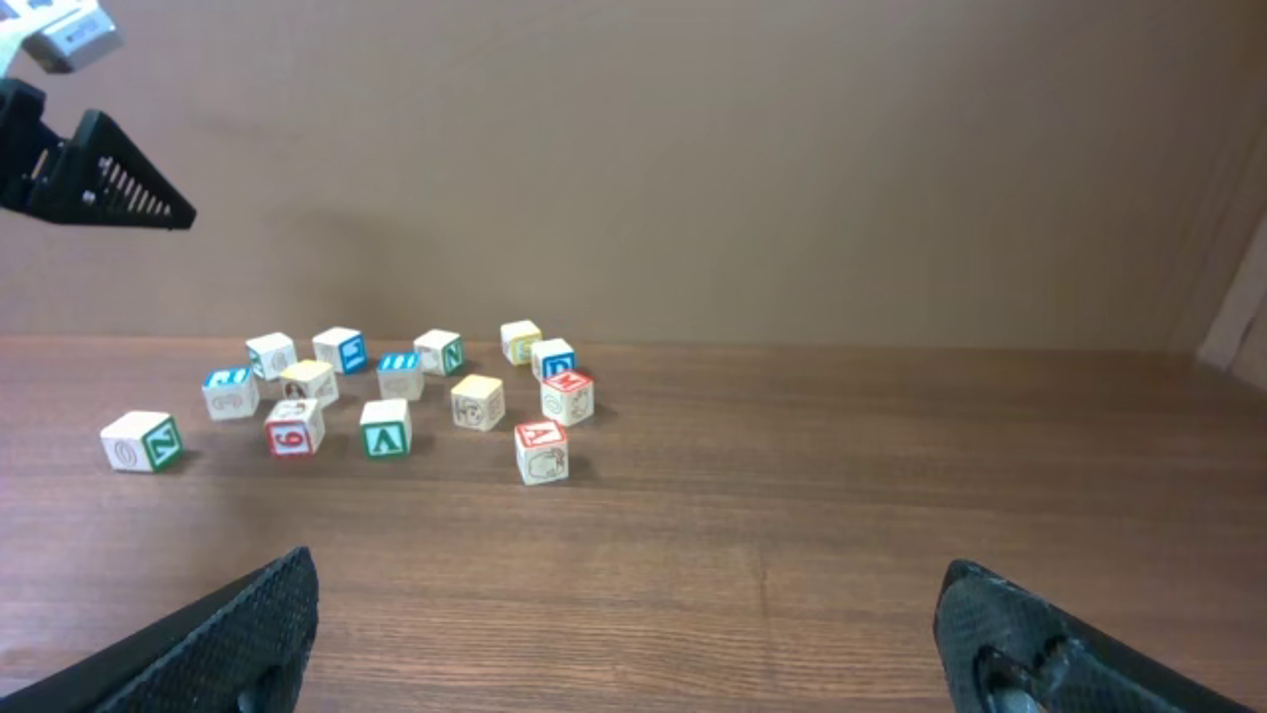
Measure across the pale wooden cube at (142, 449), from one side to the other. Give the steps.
Real size: about 4.0 cm
Edges: (142, 412), (142, 470)
Size in the image = 470 - 412 = 58 px
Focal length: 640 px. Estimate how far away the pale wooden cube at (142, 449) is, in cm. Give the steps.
Distance from the camera = focal length * real size / size in the image = 640 * 4.0 / 58 = 44.1 cm
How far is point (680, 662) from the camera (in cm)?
30.6
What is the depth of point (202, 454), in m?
0.46
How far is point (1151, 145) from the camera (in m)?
0.55
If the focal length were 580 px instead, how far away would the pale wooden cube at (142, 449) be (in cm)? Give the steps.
Distance from the camera = focal length * real size / size in the image = 580 * 4.0 / 58 = 40.0 cm
